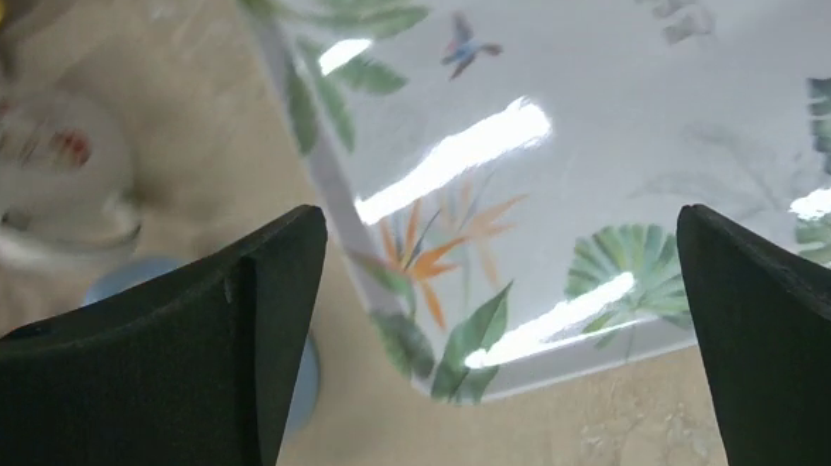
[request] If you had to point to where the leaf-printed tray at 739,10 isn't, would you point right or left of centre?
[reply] left
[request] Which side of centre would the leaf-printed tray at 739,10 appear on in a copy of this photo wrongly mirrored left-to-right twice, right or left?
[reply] right
